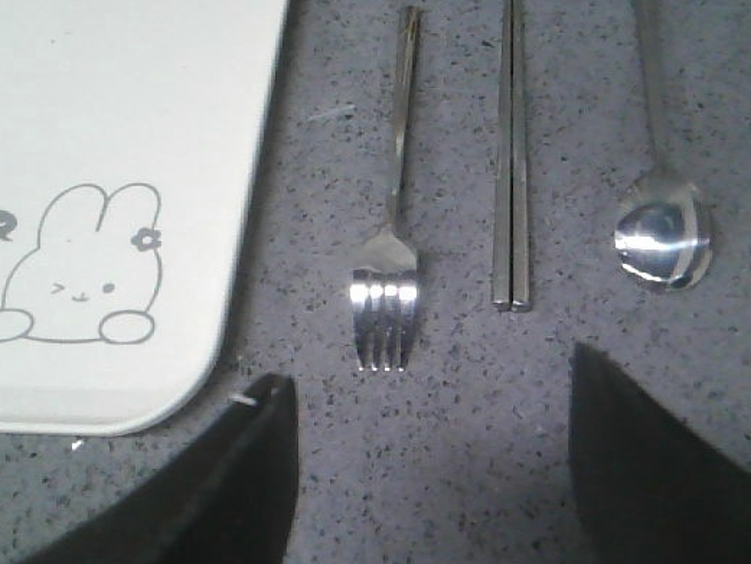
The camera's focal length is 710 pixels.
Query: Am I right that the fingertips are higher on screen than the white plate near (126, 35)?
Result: no
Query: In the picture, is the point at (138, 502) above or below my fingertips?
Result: below
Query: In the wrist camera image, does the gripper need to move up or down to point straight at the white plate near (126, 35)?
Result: up
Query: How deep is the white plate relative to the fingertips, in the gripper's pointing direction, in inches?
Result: 10.0
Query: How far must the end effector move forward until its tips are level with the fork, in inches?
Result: 5.8
